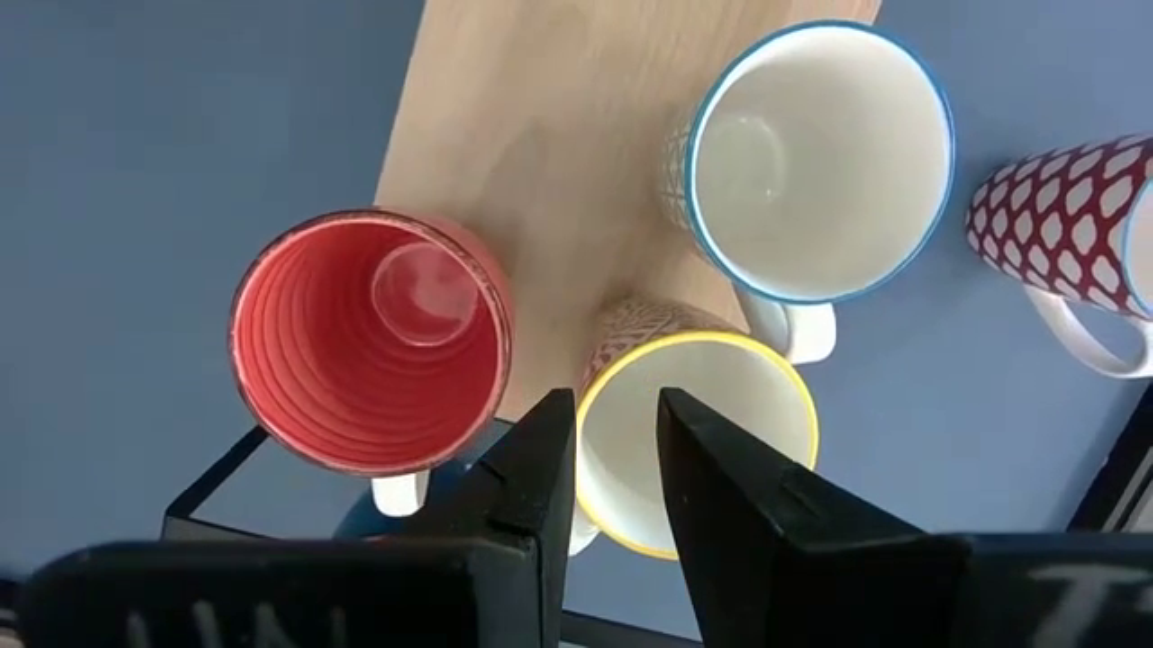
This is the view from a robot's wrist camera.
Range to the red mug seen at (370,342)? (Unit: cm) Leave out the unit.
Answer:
25
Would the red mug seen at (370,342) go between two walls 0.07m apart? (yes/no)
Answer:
No.
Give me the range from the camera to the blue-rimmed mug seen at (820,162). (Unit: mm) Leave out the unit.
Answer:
222
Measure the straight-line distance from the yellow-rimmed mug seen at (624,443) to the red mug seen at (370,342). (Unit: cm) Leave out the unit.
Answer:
12
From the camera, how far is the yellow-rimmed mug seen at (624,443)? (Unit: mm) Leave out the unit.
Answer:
211
